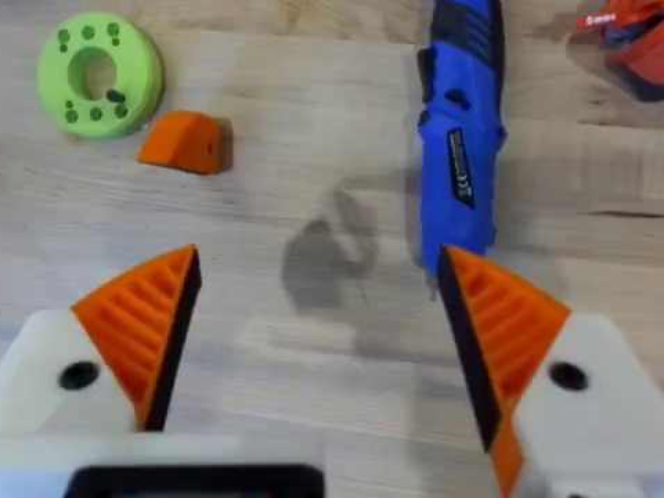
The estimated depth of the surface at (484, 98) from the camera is 0.316m.
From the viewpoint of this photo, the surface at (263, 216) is 0.372m away.
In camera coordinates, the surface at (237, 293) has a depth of 0.379m.
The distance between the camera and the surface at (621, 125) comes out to 0.345m.
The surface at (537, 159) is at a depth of 0.352m.
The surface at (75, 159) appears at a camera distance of 0.381m.
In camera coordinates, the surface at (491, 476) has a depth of 0.373m.
